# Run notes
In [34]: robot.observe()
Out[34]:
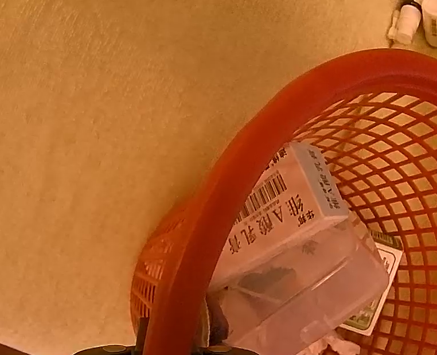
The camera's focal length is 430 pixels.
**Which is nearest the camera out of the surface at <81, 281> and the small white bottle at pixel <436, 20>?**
The surface at <81, 281>

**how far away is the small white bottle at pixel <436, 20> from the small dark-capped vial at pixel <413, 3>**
About 1.1 inches

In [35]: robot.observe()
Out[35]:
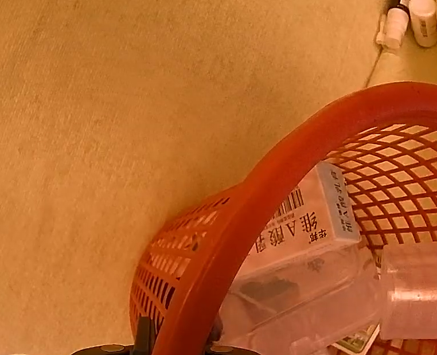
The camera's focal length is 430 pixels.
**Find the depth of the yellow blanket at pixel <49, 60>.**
About 9.7 inches

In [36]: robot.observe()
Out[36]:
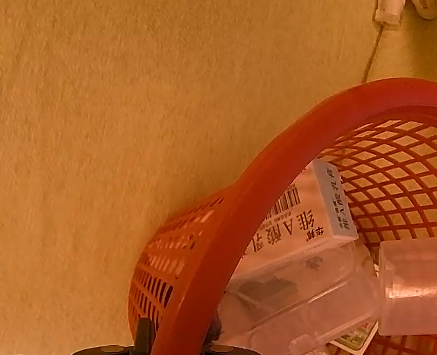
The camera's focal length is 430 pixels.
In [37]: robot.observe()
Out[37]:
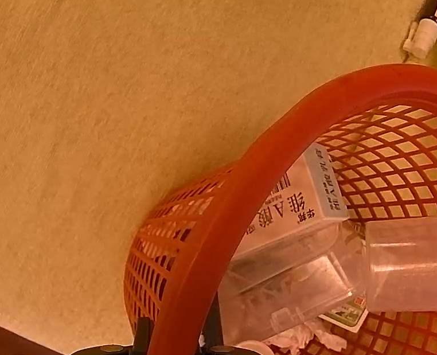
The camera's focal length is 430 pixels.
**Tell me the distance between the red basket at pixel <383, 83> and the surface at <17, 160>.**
About 8.5 inches

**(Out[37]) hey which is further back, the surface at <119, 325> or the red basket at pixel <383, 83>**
The surface at <119, 325>

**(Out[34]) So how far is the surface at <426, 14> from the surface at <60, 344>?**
About 15.9 inches

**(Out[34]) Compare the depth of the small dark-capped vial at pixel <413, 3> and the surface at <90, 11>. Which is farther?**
The small dark-capped vial at pixel <413, 3>

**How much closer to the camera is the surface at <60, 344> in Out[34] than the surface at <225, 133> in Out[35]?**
2.1 inches

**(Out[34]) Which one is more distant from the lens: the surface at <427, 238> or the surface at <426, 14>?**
The surface at <426, 14>

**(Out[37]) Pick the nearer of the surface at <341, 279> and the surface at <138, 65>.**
The surface at <341, 279>

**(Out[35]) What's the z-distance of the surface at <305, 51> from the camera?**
About 13.3 inches

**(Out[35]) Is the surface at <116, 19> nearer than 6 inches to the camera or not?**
No

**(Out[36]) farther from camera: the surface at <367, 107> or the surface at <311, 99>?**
The surface at <311, 99>

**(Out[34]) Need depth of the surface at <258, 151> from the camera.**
About 3.9 inches

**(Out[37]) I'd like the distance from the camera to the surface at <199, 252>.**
About 3.6 inches

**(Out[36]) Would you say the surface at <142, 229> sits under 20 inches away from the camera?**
Yes

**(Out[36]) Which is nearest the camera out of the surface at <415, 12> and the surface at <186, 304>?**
The surface at <186, 304>

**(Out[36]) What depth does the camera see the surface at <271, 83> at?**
About 12.5 inches

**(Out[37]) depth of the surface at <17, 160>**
About 9.6 inches

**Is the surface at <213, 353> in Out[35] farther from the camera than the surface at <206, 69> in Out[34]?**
No

